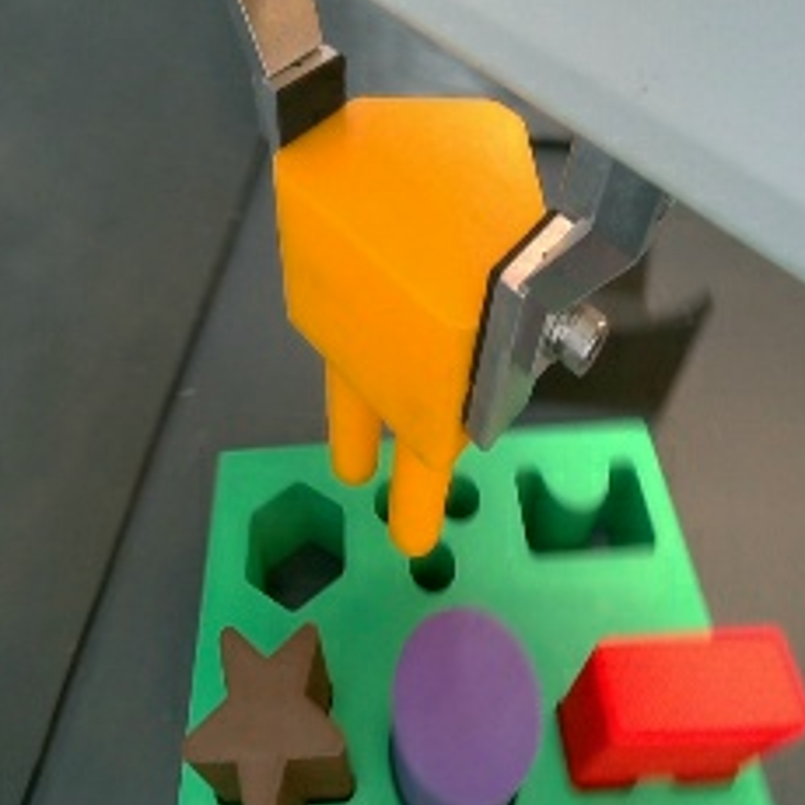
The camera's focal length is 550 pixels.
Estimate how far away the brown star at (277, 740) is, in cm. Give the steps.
True size ≈ 5.0 cm
Edges: (183, 762), (333, 727)
Size in the image = √((333 − 183)² + (762 − 727)²) = 154 px
Distance from the camera = focal length × true size / size in the image = 550 × 5.0 / 154 = 17.9 cm
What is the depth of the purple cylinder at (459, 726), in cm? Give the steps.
True size ≈ 4.8 cm
Edges: (393, 726), (540, 726)
Size in the image = 540 − 393 = 147 px
Distance from the camera = focal length × true size / size in the image = 550 × 4.8 / 147 = 18.0 cm
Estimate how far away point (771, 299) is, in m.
0.395
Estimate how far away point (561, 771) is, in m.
0.216
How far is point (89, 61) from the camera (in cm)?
38.8
